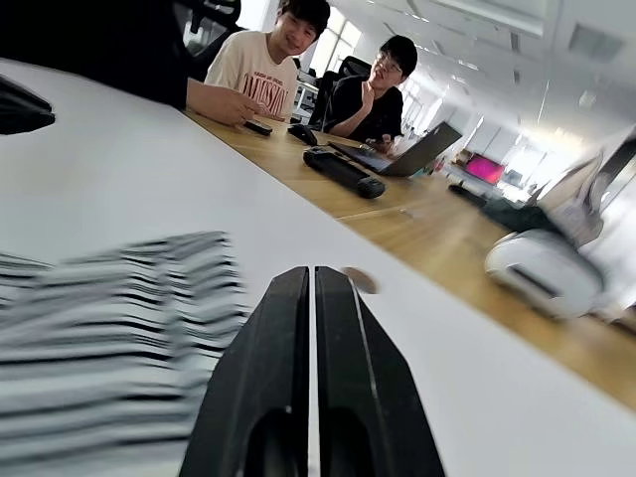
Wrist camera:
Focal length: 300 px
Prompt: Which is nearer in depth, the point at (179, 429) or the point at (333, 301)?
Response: point at (333, 301)

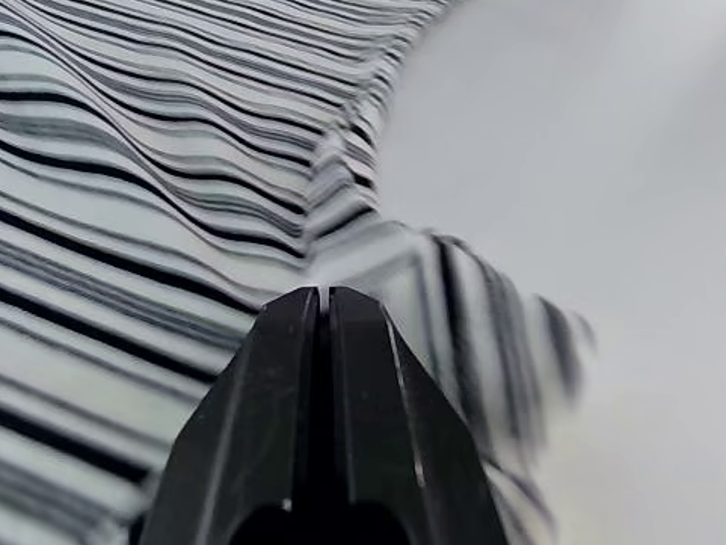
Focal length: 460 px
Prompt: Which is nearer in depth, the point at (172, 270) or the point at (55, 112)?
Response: point at (172, 270)

